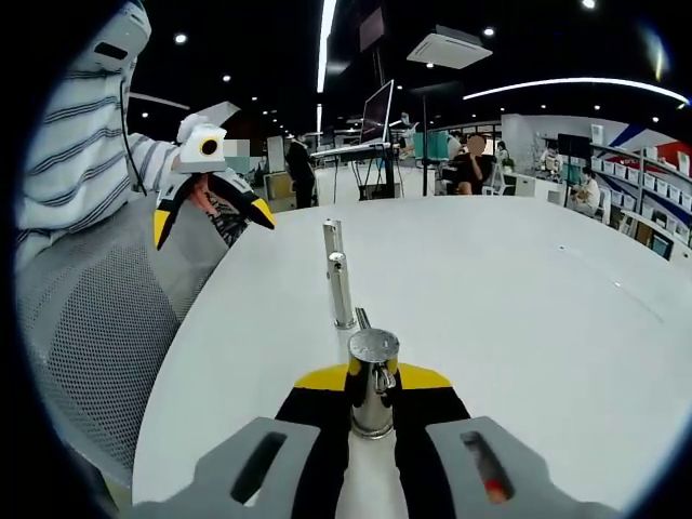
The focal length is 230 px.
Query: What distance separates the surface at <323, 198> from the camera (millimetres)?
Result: Somewhere near 2103 mm.
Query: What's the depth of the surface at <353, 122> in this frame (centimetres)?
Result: 462.6 cm.
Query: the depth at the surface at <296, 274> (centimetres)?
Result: 28.1 cm or so.
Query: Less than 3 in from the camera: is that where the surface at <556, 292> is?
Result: No.
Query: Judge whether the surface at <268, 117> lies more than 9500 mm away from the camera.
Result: No.
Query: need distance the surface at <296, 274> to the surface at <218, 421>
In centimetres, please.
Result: That's roughly 20.1 cm.
